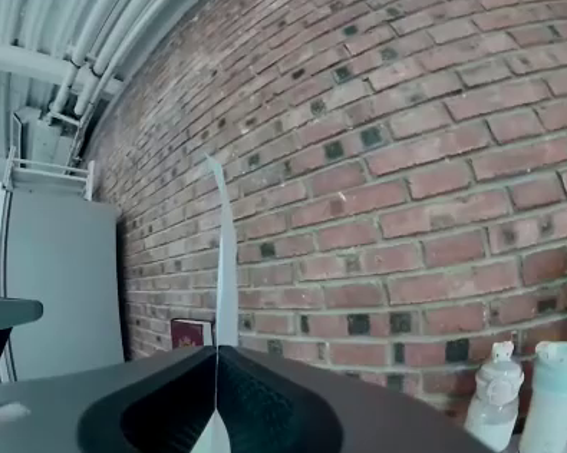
Q1. Tell me whether point column 292, row 141 is closer to the camera than point column 379, row 367.
A1. no

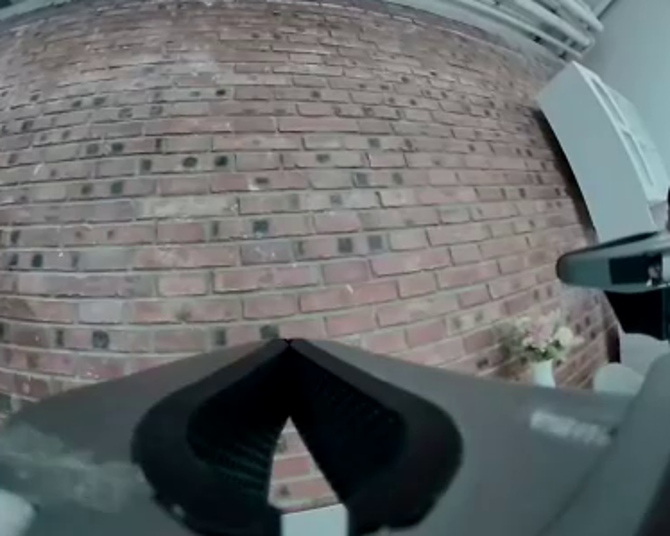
Q2. Tell me whether point column 389, row 307 is closer to the camera than point column 219, row 321.
A2. no

